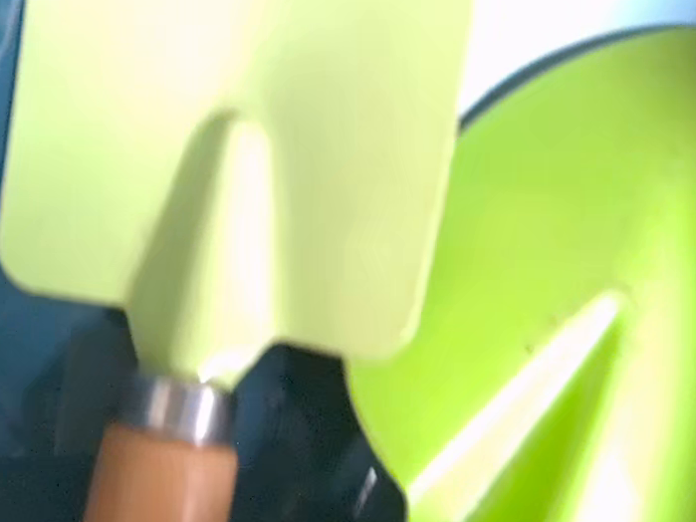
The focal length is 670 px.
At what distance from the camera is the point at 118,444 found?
3.59 inches

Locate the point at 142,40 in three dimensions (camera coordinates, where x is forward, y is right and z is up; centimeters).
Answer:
(10.6, -3.3, 3.2)

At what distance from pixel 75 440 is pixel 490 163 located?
81 millimetres

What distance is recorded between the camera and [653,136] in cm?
11.0

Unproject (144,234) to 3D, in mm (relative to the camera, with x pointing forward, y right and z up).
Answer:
(106, -33, 4)

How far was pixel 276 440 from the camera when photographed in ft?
0.394

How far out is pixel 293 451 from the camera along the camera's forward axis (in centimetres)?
12.1

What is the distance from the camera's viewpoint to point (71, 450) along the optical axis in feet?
0.352

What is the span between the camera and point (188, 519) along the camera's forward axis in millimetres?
90

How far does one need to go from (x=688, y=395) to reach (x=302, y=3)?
0.081 m

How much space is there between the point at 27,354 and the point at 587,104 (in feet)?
0.321

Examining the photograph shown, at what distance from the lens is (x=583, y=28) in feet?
0.390

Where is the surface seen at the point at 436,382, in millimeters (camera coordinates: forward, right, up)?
(102, 13, -18)

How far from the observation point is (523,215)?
0.109m

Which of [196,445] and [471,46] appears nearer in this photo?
[196,445]

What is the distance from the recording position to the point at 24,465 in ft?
0.344

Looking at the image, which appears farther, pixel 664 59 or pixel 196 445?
pixel 664 59

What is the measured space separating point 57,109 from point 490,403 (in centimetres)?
8.0

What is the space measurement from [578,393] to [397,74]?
2.06 inches

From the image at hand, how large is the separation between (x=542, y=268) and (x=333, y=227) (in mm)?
32
